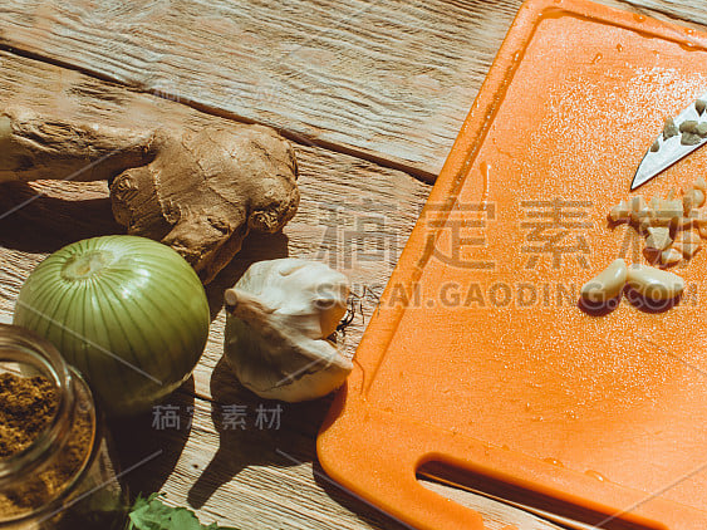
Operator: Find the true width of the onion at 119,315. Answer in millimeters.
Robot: 69 mm
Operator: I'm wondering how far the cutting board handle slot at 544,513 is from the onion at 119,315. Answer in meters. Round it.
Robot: 0.18 m
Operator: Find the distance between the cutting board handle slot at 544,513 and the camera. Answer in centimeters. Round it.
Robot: 50 cm
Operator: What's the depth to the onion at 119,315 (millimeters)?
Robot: 450 mm
